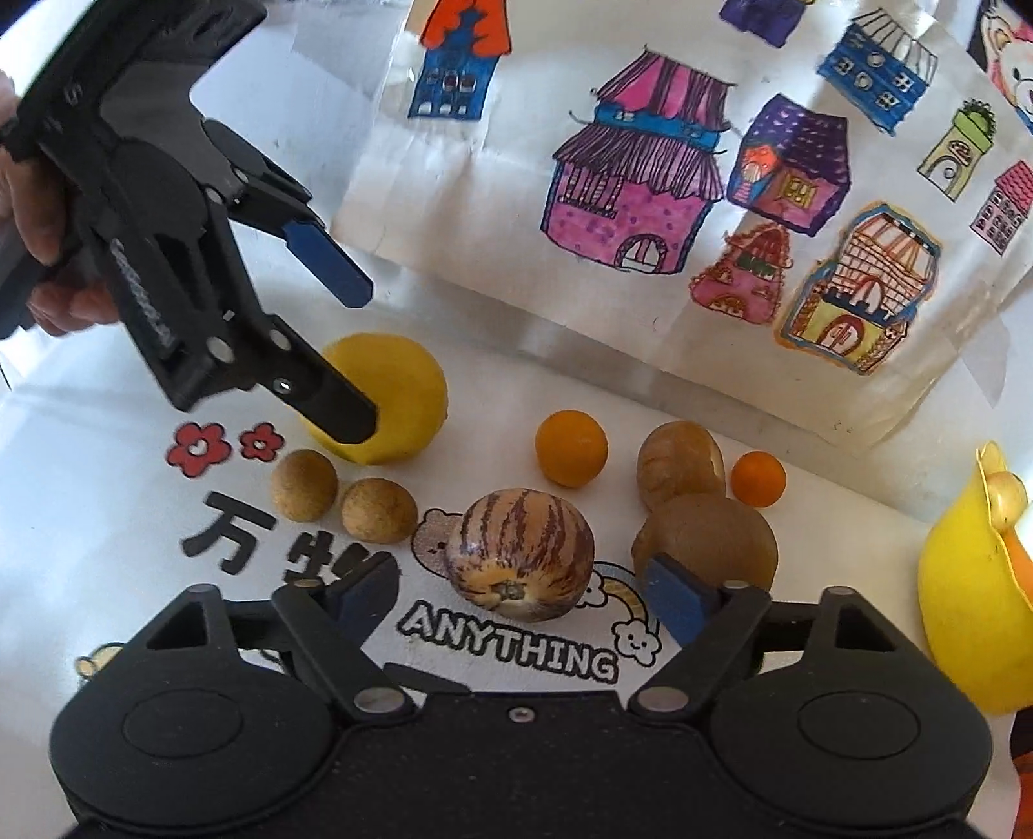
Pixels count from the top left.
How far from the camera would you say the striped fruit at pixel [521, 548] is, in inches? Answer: 6.0 inches.
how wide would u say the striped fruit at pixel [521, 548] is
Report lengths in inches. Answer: 1.9 inches.
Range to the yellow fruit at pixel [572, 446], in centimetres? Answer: 21.7 centimetres.
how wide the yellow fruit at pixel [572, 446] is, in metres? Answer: 0.033 metres.
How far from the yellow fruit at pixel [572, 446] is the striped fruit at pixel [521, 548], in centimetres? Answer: 7.5 centimetres.
